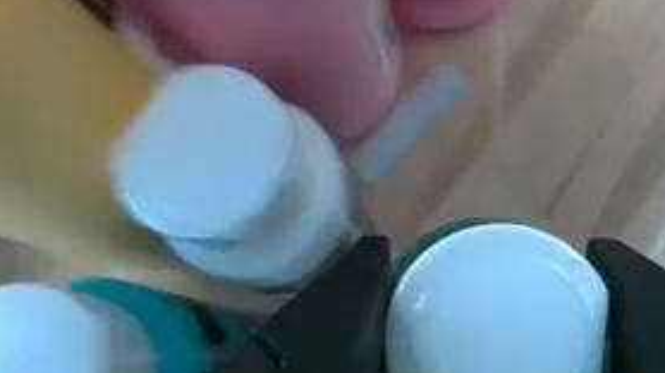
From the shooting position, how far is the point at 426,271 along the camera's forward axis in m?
0.091

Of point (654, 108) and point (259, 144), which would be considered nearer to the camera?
point (259, 144)

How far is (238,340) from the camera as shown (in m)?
0.161

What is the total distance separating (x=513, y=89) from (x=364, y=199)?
0.176ft

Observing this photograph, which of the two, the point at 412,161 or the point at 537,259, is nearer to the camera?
the point at 537,259

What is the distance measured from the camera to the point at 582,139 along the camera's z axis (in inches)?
8.42

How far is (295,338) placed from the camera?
3.00 inches

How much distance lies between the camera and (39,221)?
0.133 meters

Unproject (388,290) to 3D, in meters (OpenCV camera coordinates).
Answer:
(0.007, 0.013, 0.095)

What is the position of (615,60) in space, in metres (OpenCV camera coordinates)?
(0.083, -0.037, 0.217)

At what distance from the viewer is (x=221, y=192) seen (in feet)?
0.396

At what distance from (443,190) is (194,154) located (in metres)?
0.110

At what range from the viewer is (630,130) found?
212 mm

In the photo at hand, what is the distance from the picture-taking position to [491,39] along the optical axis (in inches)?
8.90

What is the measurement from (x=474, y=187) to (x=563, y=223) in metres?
0.027

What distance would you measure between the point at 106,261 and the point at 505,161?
0.371ft

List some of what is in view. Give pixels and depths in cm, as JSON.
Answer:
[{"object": "white-capped bottle", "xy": [493, 343], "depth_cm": 8.8}]

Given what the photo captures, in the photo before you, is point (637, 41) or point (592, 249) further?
point (637, 41)
